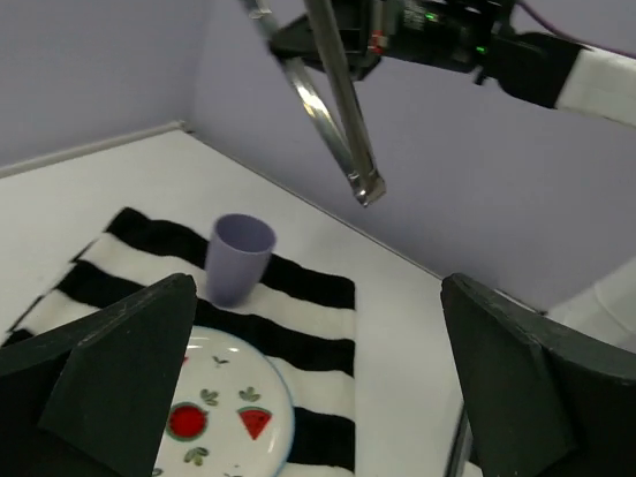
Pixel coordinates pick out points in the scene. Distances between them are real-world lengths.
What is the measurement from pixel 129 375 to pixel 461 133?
0.74 meters

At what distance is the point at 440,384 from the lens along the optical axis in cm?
59.8

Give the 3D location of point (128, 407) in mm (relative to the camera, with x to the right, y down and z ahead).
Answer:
(-43, 39, 105)

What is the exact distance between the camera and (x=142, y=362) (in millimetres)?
112

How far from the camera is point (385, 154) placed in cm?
82.8

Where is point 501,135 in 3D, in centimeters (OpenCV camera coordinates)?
(30.3, -17.0, 72.6)

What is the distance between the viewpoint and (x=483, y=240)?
809 millimetres

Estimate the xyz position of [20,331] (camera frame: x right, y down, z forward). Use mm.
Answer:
(-288, 90, 445)

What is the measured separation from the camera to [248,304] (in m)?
0.59

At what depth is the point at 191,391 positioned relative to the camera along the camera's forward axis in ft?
1.52

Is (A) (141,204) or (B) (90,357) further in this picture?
(A) (141,204)

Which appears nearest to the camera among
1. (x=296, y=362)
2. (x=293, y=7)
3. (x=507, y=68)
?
(x=507, y=68)

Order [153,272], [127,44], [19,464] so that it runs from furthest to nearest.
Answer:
[127,44]
[153,272]
[19,464]

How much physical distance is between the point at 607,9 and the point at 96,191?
775 mm

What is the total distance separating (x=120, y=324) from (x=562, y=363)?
0.09m

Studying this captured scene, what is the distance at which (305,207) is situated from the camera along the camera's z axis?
0.85 metres

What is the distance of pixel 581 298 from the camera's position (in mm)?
493

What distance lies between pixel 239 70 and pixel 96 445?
0.89 meters

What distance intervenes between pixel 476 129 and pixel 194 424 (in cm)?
60.7

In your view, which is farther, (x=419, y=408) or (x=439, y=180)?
(x=439, y=180)

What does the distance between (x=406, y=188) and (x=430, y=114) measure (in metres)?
0.14

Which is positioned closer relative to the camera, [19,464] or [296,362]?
[19,464]

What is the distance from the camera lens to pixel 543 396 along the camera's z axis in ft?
0.26
